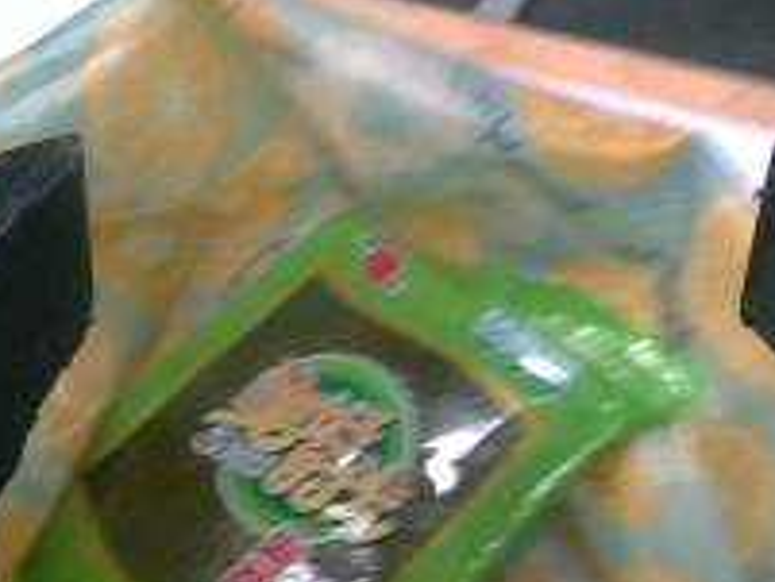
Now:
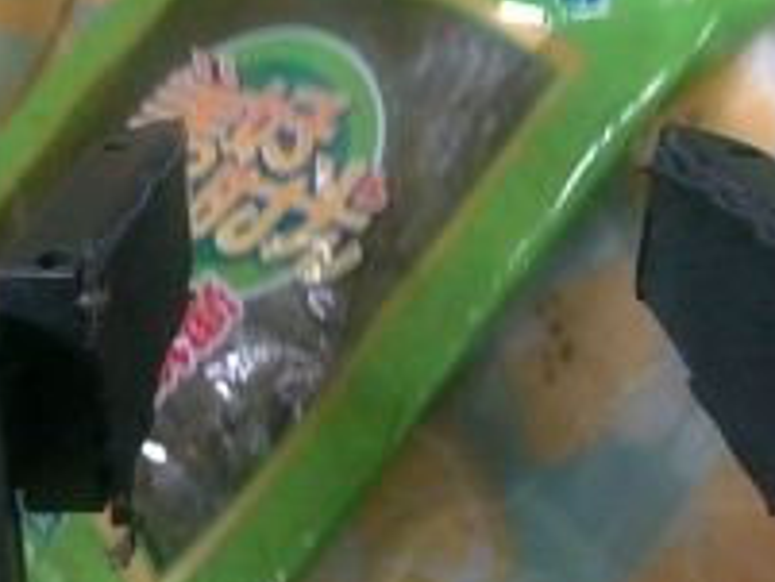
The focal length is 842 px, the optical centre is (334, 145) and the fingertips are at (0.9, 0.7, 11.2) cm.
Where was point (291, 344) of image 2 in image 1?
[339, 581]
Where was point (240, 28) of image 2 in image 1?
[319, 347]
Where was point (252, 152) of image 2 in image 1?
[320, 440]
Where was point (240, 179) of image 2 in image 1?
[310, 458]
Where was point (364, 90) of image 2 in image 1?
[401, 412]
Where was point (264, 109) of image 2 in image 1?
[331, 411]
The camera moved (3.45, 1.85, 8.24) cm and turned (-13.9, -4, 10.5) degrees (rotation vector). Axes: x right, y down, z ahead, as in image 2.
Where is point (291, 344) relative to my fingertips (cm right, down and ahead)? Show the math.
Same point in image 1: (339, 581)
Lens distortion: small
With the camera's turn undone = (339, 581) rotated by (13.9, 4, -10.5) degrees = (450, 337)
Shift in x = 450 - 291 = 159 px
Pixels from centre = 450 - 334 = 116 px
Depth = (focal length × move right - pixels from centre × move ahead) / shift = (842 × 3.45 - 116 × 8.24) / 159 = (2904.9 - 955.84) / 159 = 1949.06 / 159 = 12.3 cm
Right of the camera = (x - centre x) × depth / focal length = (291 - 334) × 12.3 / 842 = -0.6 cm
Down from the camera = (y - centre y) × depth / focal length = (344 - 145) × 12.3 / 842 = 2.9 cm
From the fingertips = (right, down, depth) - fingertips = (-0.6, 2.9, 12.3) - (0.9, 0.7, 11.2) = (-1.5, 2.2, 1.1) cm
Would closing now pinch that exact spot? no
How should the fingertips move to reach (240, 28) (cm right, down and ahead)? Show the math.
Same point in image 1: (319, 347)
Lens distortion: small
With the camera's turn undone = (319, 347) rotated by (13.9, 4, -10.5) degrees = (395, 134)
Shift in x = 395 - 240 = 155 px
Pixels from centre = 395 - 334 = 61 px
Depth = (focal length × move right - pixels from centre × move ahead) / shift = (842 × 3.45 - 61 × 8.24) / 155 = (2904.9 - 502.64) / 155 = 2402.26 / 155 = 15.5 cm
Right of the camera = (x - centre x) × depth / focal length = (240 - 334) × 15.5 / 842 = -1.7 cm
Down from the camera = (y - centre y) × depth / focal length = (28 - 145) × 15.5 / 842 = -2.2 cm
From the fingertips = (right, down, depth) - fingertips = (-1.7, -2.2, 15.5) - (0.9, 0.7, 11.2) = (-2.6, -2.9, 4.3) cm
Would closing now pinch that exact spot? no
